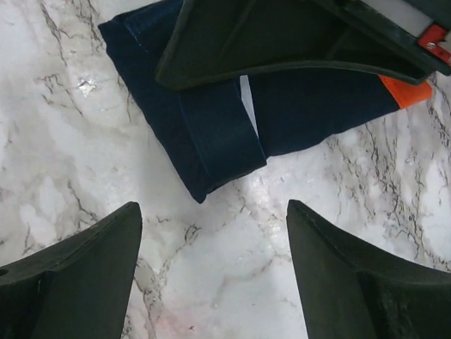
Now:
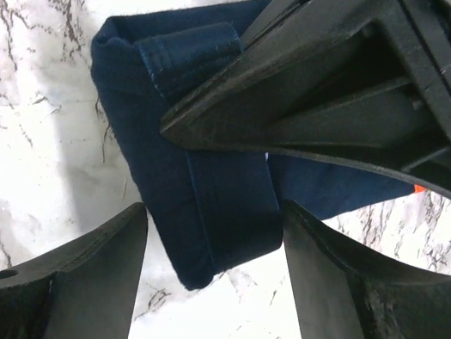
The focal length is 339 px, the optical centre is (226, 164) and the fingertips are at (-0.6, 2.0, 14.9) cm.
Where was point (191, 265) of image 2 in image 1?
[196, 182]
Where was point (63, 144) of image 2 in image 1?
[102, 112]
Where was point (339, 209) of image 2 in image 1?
[327, 131]
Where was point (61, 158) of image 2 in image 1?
[101, 122]
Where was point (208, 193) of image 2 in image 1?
[195, 120]
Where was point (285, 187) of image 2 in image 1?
[270, 118]
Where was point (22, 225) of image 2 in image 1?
[84, 175]
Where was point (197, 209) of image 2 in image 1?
[190, 136]
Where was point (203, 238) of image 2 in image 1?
[198, 158]
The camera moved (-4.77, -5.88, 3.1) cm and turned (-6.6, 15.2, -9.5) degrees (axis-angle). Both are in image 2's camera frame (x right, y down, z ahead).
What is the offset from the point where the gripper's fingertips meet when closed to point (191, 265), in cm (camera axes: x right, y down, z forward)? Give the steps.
Match in image 1: (196, 182)
Lens distortion: small
Corrected for the turn = (196, 182) rotated by (6.6, -15.2, 9.5) degrees = (102, 129)
Disparity in y = 129 - 265 = -136 px
Pixels from centre = 129 - 164 = -35 px
Depth = (focal length * move down - pixels from centre * move ahead) / disparity = (339 * (-5.88) - (-35) * 3.1) / (-136) = (-1993.32 - (-108.5)) / (-136) = -1884.82 / (-136) = 13.9 cm
Right of the camera = (x - centre x) * depth / focal length = (191 - 226) * 13.9 / 339 = -1.4 cm
Down from the camera = (y - centre y) * depth / focal length = (265 - 164) * 13.9 / 339 = 4.1 cm
Offset = (right, down, depth) - fingertips = (-1.4, 4.1, 13.9) - (-0.6, 2.0, 14.9) = (-0.8, 2.1, -1.0) cm
Between the fingers? yes
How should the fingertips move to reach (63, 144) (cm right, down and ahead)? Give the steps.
Match in image 1: (102, 112)
Lens distortion: small
Corrected for the turn = (102, 112) rotated by (6.6, -15.2, 9.5) degrees = (-3, 28)
Disparity in y = 28 - 144 = -116 px
Pixels from centre = 28 - 164 = -136 px
Depth = (focal length * move down - pixels from centre * move ahead) / disparity = (339 * (-5.88) - (-136) * 3.1) / (-116) = (-1993.32 - (-421.6)) / (-116) = -1571.72 / (-116) = 13.5 cm
Right of the camera = (x - centre x) * depth / focal length = (63 - 226) * 13.5 / 339 = -6.5 cm
Down from the camera = (y - centre y) * depth / focal length = (144 - 164) * 13.5 / 339 = -0.8 cm
Offset = (right, down, depth) - fingertips = (-6.5, -0.8, 13.5) - (-0.6, 2.0, 14.9) = (-5.9, -2.8, -1.4) cm
Between the fingers? no
